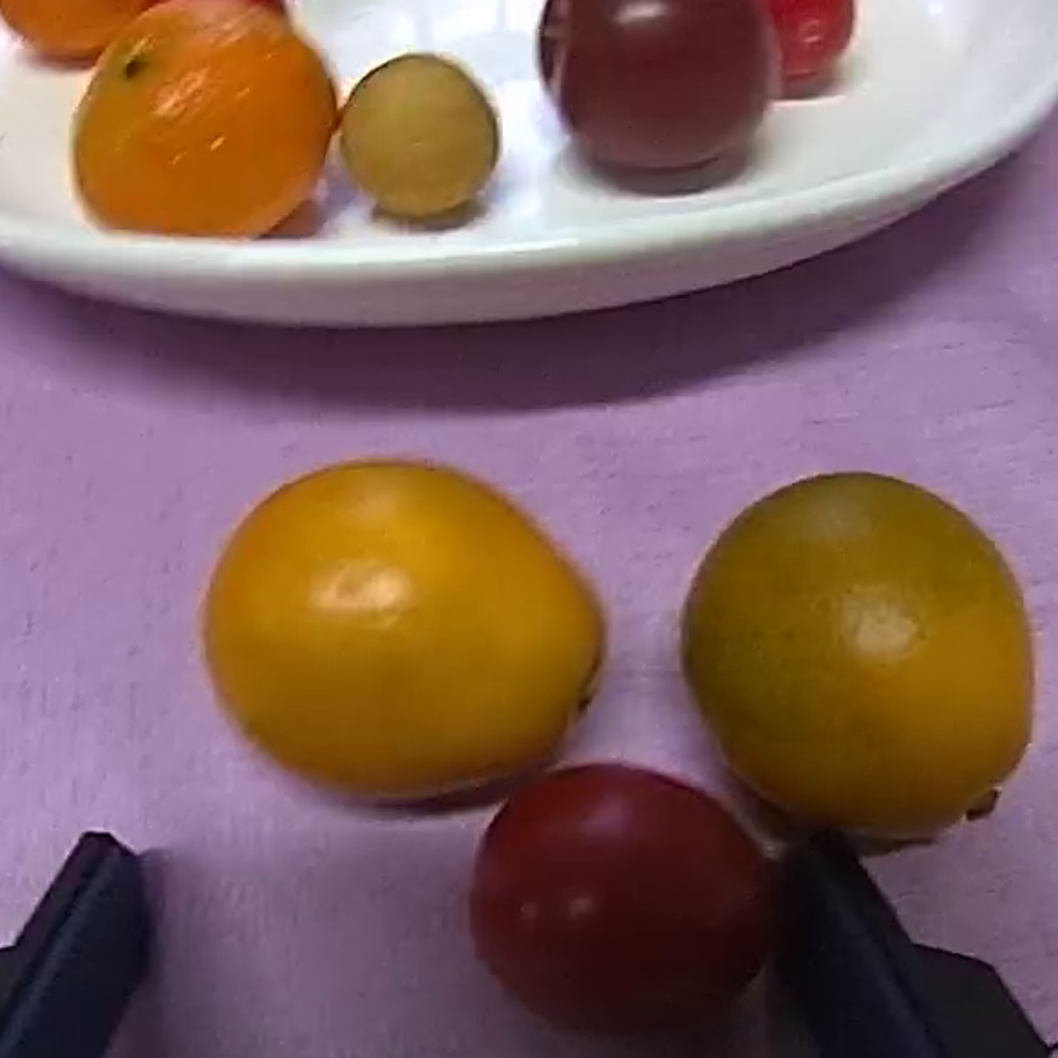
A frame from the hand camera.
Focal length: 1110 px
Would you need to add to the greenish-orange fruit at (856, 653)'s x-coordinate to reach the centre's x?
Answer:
no
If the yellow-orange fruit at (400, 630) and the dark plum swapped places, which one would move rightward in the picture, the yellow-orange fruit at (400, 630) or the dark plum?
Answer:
the yellow-orange fruit
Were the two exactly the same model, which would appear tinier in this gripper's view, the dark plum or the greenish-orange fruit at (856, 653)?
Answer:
the dark plum
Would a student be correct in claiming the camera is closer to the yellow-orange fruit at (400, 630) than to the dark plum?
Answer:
yes
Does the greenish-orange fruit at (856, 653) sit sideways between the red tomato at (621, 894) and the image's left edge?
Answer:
no
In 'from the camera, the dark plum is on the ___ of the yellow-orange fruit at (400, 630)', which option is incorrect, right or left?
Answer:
left
